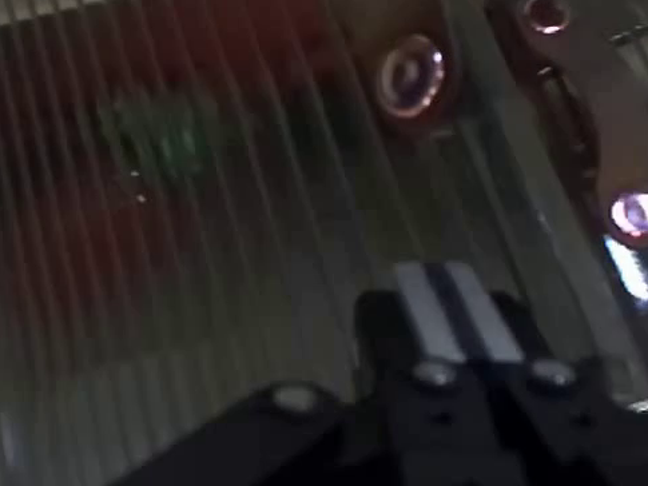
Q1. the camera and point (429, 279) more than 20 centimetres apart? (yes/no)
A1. no

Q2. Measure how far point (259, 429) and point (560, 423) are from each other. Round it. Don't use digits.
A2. four centimetres

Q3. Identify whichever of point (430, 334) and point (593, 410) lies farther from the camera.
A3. point (430, 334)

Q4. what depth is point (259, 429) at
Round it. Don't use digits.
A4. twelve centimetres

